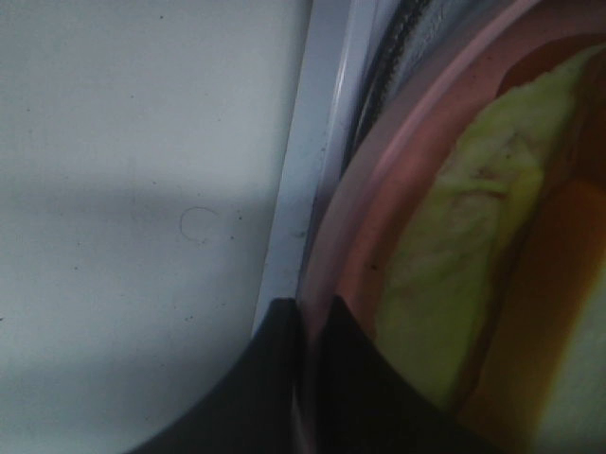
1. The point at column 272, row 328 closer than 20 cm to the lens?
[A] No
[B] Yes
[B] Yes
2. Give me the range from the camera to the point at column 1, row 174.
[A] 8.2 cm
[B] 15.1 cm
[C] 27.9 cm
[B] 15.1 cm
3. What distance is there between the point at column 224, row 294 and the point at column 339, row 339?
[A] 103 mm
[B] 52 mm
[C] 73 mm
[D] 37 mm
[A] 103 mm
